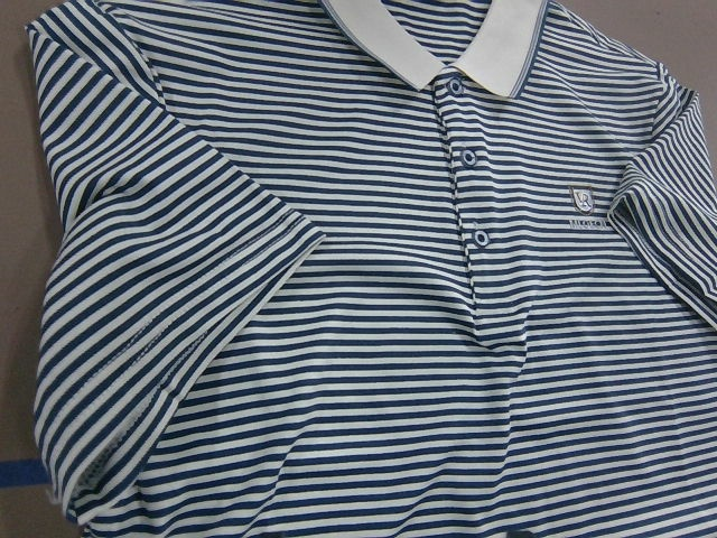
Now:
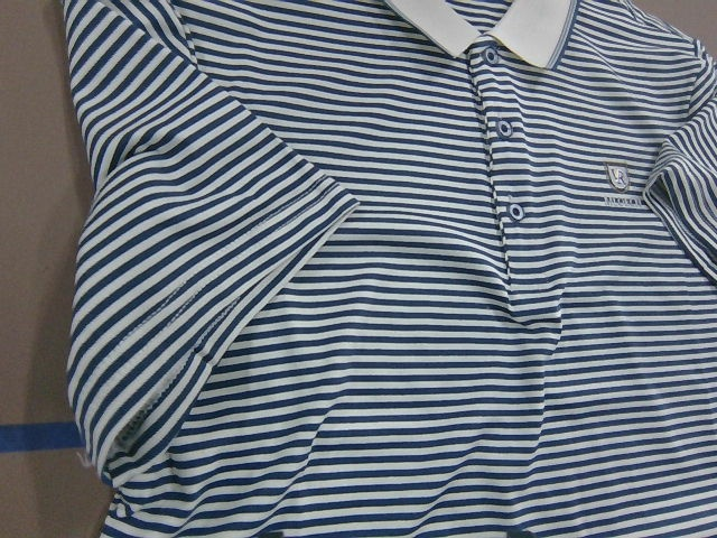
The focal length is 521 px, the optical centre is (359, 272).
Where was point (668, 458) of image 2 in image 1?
[634, 475]
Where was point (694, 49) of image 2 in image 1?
[656, 73]
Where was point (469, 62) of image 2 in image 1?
[435, 93]
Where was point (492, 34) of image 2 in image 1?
[456, 65]
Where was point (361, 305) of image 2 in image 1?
[327, 335]
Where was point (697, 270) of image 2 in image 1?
[662, 288]
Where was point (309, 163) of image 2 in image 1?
[276, 197]
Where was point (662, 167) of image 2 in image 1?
[625, 190]
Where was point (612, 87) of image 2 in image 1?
[576, 113]
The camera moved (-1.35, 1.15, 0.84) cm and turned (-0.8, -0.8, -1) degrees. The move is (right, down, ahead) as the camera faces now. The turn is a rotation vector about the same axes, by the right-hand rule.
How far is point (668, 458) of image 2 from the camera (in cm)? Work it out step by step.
Same point in image 1: (634, 475)
Lens distortion: small
Without the rotation = (634, 475) rotated by (0.8, 0.8, 1) degrees = (638, 473)
Shift in x = 638 − 668 = -30 px
Pixels from centre = 638 − 359 = 279 px
Depth = (focal length × move right − pixels from centre × move ahead) ÷ shift = (521 × (-1.35) − 279 × 0.84) ÷ (-30) = (-703.35 − 234.36) ÷ (-30) = -937.71 ÷ (-30) = 31.3 cm
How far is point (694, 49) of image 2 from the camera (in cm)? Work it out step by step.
Same point in image 1: (656, 73)
Lens distortion: small
Without the rotation = (656, 73) rotated by (0.8, 0.8, 1) degrees = (671, 68)
Shift in x = 671 − 694 = -23 px
Pixels from centre = 671 − 359 = 312 px
Depth = (focal length × move right − pixels from centre × move ahead) ÷ shift = (521 × (-1.35) − 312 × 0.84) ÷ (-23) = (-703.35 − 262.08) ÷ (-23) = -965.43 ÷ (-23) = 42.0 cm
